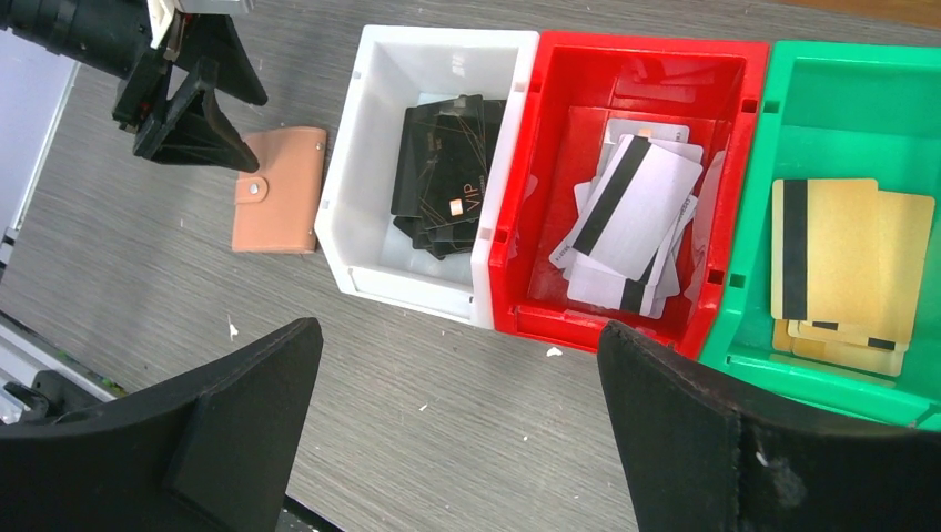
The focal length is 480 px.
### What's the fingertip-to-target distance if the target is the green bin near [851, 105]? Roughly is fine.
I'd put it at 26 cm.

### If the gripper moves 40 cm in the direction it points, is it still short of the card holder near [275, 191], or not? Write 1 for yes and 0 for no.
0

### Distance of the red bin near [687, 82] from the gripper fingertips? Roughly is fine.
Something like 22 cm.

### Tell me if the tool tip is pointed at the white bin near [423, 65] with no more than 2 cm of miss. Write 1 for yes and 0 for no.
0

### What is the lateral distance, with direction, from the gripper tips to the card holder? Roughly is fine.
About 15 cm left, I think.

### Going 16 cm along the direction the fingers point: short of the white bin near [423, 65] still? Write 1 for yes and 0 for no.
1

